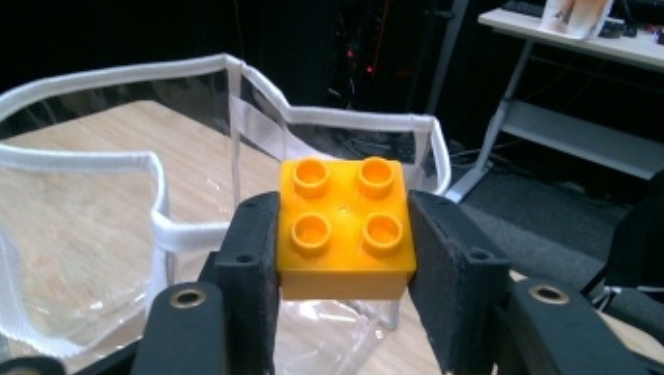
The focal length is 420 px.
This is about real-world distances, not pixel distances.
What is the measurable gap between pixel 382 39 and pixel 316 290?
2.108 m

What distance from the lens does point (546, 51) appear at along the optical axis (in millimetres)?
1764

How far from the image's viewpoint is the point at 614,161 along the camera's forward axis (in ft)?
5.650

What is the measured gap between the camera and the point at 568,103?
182.2cm

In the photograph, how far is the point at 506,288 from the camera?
0.242ft

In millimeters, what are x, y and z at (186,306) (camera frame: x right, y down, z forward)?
(-23, 19, 64)

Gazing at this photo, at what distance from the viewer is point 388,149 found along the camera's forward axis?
0.304m

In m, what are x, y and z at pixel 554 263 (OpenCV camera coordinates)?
(0.802, 0.277, 1.554)

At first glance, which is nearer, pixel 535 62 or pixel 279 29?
pixel 279 29

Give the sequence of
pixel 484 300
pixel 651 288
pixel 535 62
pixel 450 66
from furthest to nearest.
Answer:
pixel 450 66 → pixel 535 62 → pixel 651 288 → pixel 484 300

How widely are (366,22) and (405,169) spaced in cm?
191.9

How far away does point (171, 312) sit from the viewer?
6.2 cm

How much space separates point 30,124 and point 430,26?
147.6 cm

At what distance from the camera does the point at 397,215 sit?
0.346ft

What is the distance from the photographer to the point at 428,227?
8.8cm

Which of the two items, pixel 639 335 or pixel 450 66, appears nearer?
pixel 639 335

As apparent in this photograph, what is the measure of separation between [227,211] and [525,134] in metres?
1.684

